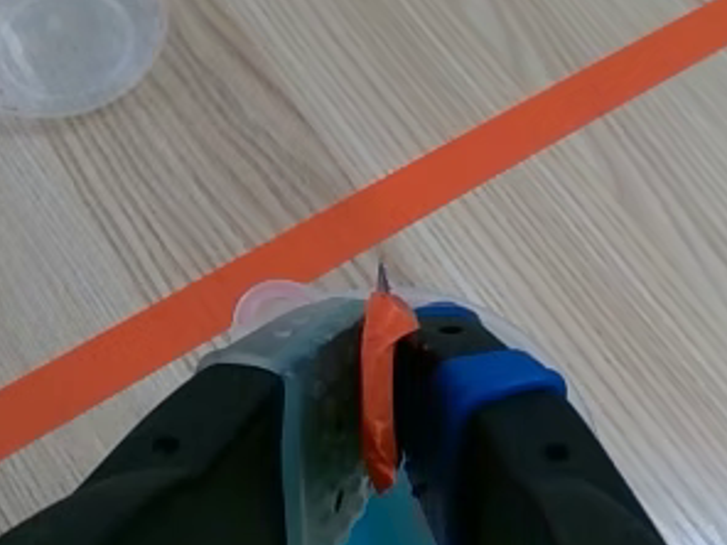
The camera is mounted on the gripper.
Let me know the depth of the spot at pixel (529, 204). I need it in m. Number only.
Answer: 0.333
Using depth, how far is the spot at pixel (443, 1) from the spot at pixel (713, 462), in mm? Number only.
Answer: 197
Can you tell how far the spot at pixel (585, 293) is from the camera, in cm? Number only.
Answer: 31.9
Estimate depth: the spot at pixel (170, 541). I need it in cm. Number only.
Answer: 8.1
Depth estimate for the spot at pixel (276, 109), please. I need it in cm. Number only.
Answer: 34.8
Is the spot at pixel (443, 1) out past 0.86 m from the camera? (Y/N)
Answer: N.
